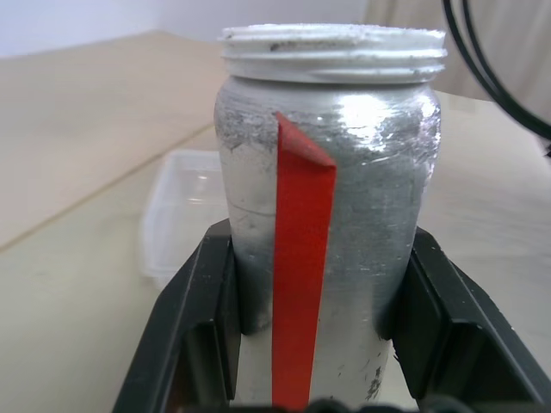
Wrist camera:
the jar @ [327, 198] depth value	2.3 inches
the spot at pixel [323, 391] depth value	3.2 inches
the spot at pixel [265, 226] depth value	2.5 inches
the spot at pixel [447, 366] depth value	2.5 inches
